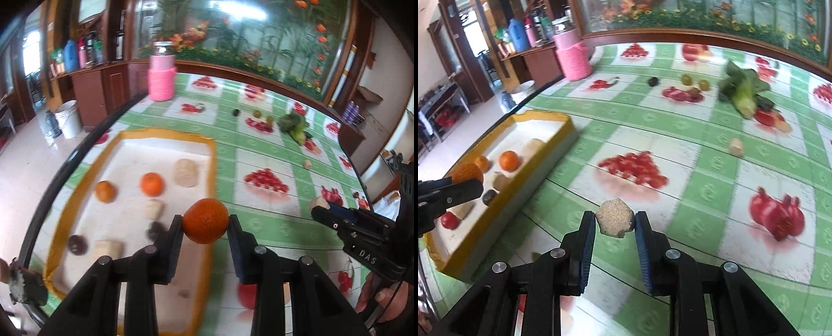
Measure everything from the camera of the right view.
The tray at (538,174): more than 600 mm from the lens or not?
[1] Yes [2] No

2

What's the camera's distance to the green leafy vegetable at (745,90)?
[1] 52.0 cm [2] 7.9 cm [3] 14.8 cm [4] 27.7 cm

4

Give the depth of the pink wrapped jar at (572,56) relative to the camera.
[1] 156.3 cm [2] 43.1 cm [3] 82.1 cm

2

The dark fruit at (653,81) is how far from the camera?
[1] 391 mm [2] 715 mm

1

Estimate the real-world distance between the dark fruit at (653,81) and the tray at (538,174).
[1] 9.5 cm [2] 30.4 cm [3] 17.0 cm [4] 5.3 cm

2

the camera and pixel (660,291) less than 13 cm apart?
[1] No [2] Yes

2

